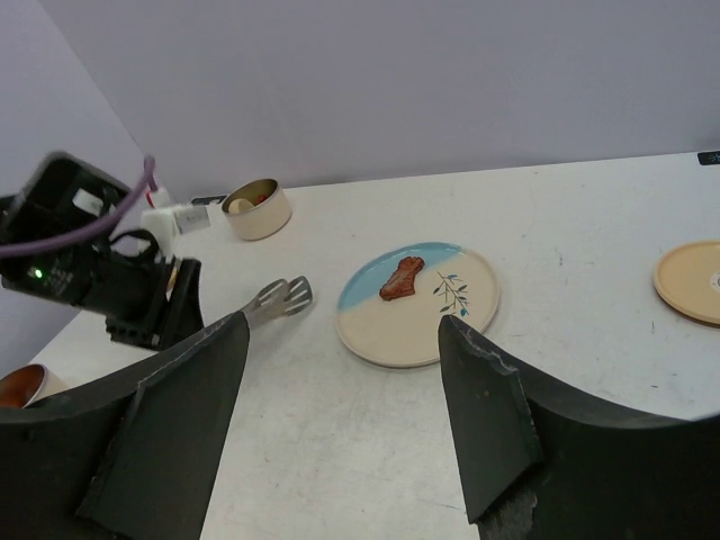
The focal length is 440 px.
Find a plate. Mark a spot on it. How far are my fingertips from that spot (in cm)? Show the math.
Where the fingertips would meet: pixel (341, 325), depth ≈ 14.9 cm
Plate: pixel (394, 334), depth ≈ 52.3 cm
Forward = object depth - fingertip depth = 52.3 - 14.9 = 37.4 cm
Right of the fingertips ≈ 4.7 cm
Down from the fingertips ≈ 5.2 cm
Straight-line distance = √(forward² + right² + down²) = √(37.4² + 4.7² + 5.2²) = 38.1 cm
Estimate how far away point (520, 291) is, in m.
0.520
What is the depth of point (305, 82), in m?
0.753
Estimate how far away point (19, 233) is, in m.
0.342
